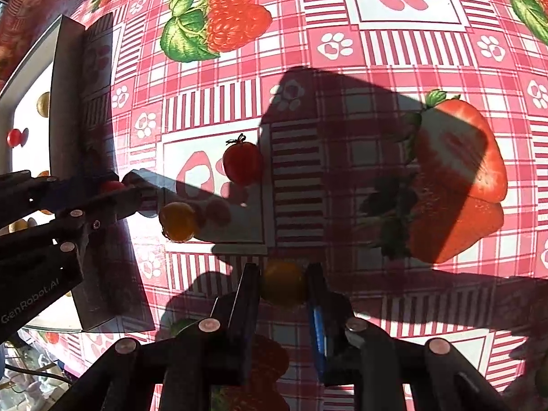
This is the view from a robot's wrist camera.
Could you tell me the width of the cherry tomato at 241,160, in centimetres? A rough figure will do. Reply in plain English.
The cherry tomato at 241,160 is approximately 2 cm in width.
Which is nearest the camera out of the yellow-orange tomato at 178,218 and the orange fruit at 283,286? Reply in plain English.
In this photo, of the yellow-orange tomato at 178,218 and the orange fruit at 283,286, the one closer to the camera is the orange fruit.
